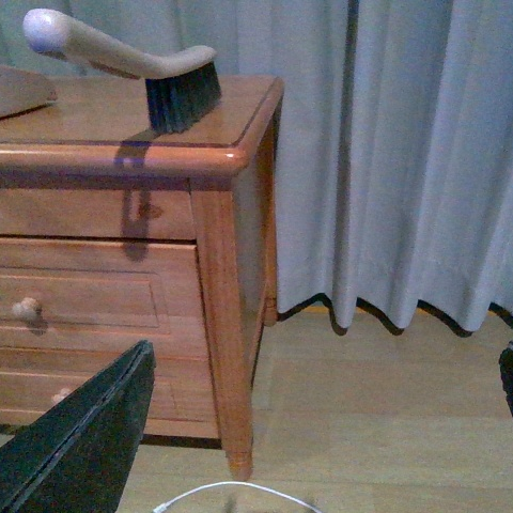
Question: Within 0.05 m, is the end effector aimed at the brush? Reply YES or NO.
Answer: NO

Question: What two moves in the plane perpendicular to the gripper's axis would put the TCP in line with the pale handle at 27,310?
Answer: left 0.285 m, down 0.197 m

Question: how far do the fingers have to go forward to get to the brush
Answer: roughly 0.367 m

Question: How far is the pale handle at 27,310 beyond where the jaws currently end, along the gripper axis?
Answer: roughly 0.282 m

